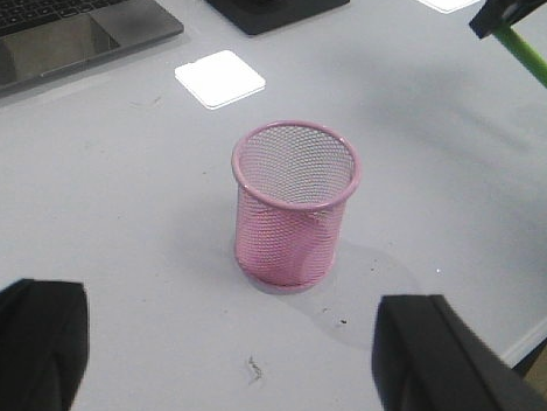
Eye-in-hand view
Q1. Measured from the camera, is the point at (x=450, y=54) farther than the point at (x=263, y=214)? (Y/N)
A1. Y

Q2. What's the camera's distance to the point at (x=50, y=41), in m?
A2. 0.623m

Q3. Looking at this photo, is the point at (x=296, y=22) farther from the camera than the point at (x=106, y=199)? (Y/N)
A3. Y

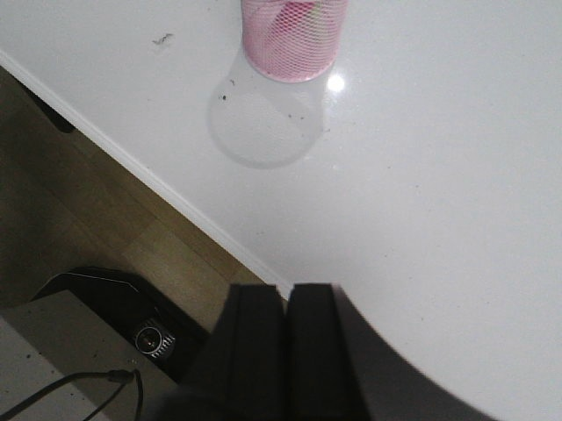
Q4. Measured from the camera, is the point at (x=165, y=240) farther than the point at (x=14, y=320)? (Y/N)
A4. Y

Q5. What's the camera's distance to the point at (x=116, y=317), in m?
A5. 0.945m

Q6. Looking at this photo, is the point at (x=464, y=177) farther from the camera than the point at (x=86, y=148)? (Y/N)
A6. N

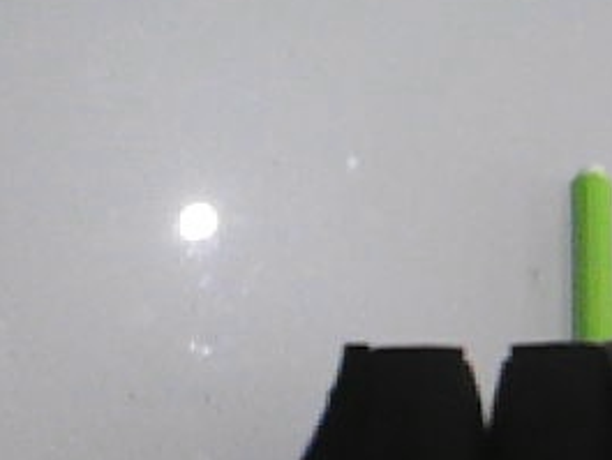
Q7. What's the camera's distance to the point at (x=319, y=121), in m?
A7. 0.458m

